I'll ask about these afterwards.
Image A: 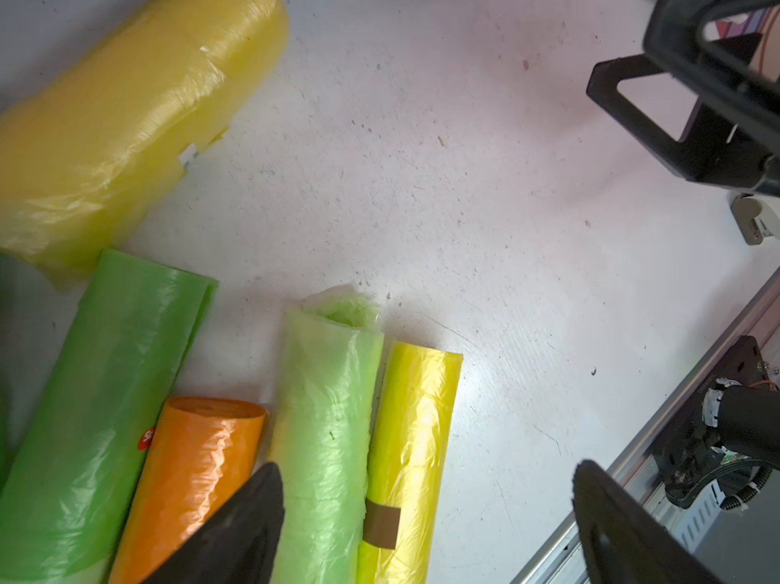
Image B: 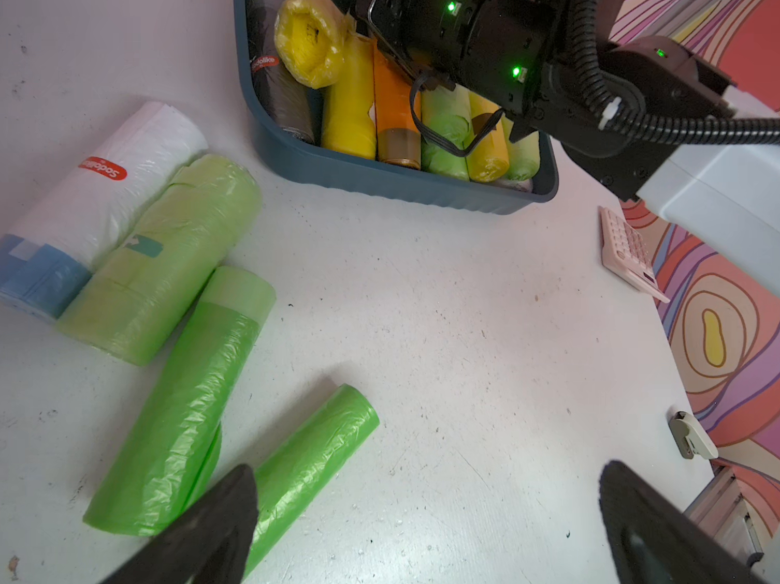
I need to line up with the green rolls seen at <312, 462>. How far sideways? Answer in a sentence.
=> The sideways correction needed to align the end effector with the green rolls seen at <312, 462> is 74 millimetres to the left.
